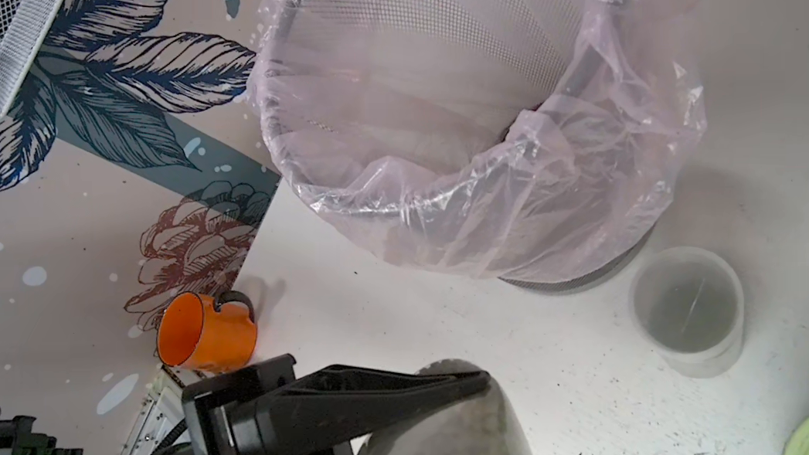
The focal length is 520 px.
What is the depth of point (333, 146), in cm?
32.2
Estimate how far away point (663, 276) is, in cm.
33.4
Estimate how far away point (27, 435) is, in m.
0.239
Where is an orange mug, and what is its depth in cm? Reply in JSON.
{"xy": [209, 331], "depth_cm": 62.1}
